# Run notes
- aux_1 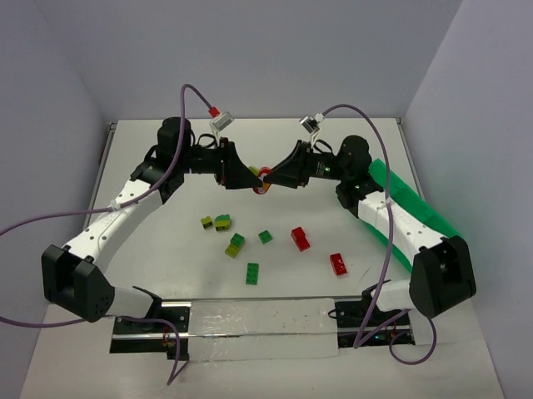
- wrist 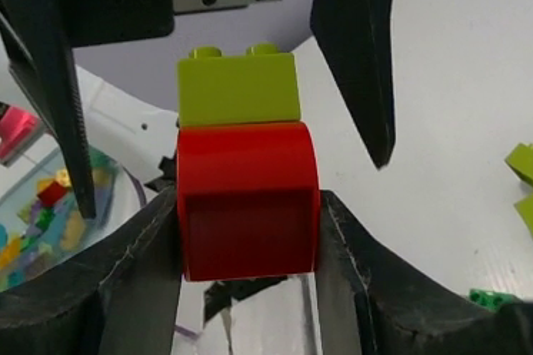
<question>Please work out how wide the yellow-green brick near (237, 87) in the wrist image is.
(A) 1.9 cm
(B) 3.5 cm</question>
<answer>A</answer>
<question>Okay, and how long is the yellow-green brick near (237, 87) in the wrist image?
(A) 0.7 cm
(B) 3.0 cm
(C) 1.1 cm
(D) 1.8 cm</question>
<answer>B</answer>
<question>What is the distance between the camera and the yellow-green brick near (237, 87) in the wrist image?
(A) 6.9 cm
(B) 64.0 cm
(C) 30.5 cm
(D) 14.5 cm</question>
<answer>D</answer>
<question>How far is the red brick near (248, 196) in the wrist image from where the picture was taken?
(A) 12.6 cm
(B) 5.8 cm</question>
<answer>A</answer>
